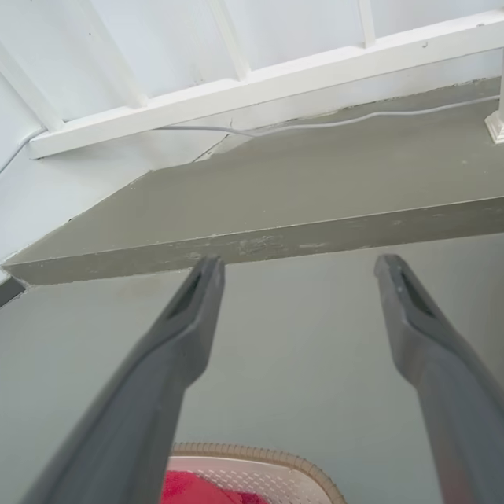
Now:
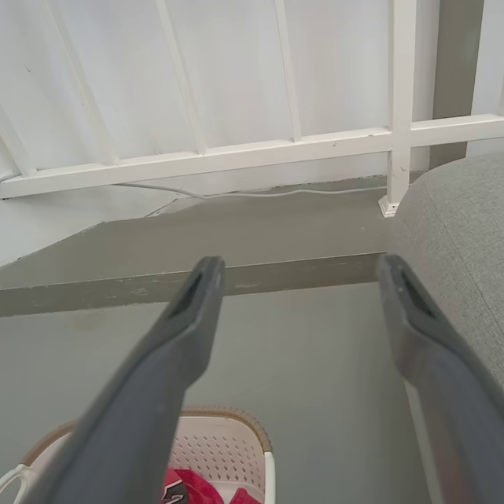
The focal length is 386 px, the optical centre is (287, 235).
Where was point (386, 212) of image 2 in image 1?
[498, 136]
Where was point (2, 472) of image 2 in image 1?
hidden
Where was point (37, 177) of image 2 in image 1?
[64, 131]
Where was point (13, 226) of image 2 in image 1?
[55, 187]
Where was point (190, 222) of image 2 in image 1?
[243, 165]
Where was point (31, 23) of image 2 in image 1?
out of view
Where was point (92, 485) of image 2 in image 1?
on the gripper
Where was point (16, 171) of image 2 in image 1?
[43, 126]
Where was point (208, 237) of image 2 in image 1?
[264, 185]
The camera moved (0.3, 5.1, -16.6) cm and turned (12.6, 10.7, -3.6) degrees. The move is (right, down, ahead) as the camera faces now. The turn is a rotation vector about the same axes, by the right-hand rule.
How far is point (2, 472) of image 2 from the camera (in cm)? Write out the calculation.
Same point in image 1: hidden, so can't triangulate
Depth by eye ≈ 55.0 cm
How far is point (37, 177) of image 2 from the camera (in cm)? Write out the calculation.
Same point in image 1: (64, 131)
Lens distortion: small
Without the rotation = (64, 131) rotated by (-12.6, -10.7, 3.6) degrees = (-27, 193)
Shift in x = -27 - 37 = -64 px
Pixels from centre = -27 - 287 = -314 px
Depth = (focal length * move right - pixels from centre * move ahead) / shift = (386 * 0.3 - (-314) * (-16.6)) / (-64) = (115.8 - 5212.4) / (-64) = -5096.6 / (-64) = 79.6 cm
